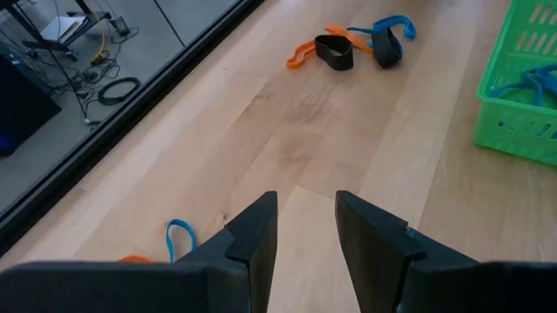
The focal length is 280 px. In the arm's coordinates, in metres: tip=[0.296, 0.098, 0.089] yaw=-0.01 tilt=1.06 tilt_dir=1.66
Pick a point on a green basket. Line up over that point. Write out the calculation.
Green basket: pixel (515, 125)
Spot straight below the gripper: (322, 283)
Error right in the image ≈ 0.136 m
Error up in the image ≈ 0.077 m
Image right, in the arm's axes = (cos(yaw), sin(yaw)) = (cos(-0.01), sin(-0.01)) = (1.000, -0.010)
Image up, in the arm's axes = (-sin(yaw), cos(yaw)) = (0.010, 1.000)
Move = error right * image right + error up * image up = 0.136 * (1.000, -0.010) + 0.077 * (0.010, 1.000) = (0.137, 0.076) m
Goal = tip + move = (0.296, 0.098) + (0.137, 0.076) = (0.433, 0.174) m
Length of the move = sqrt(0.137^2 + 0.076^2) = 0.157 m
Lined up before the move (within 0.02 m)? 0.157 >= 0.02, so no
